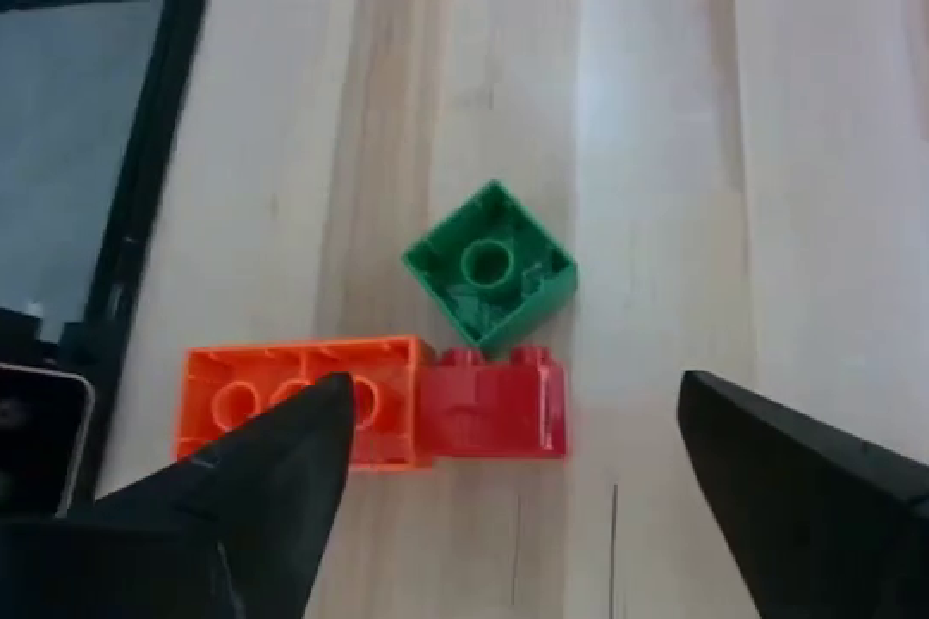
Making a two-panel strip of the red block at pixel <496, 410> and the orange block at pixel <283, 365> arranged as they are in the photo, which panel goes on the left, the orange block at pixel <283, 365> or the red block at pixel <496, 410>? the orange block
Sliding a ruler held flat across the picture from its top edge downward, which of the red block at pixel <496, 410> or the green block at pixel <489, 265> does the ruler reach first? the green block
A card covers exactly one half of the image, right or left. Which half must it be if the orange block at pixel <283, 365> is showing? right
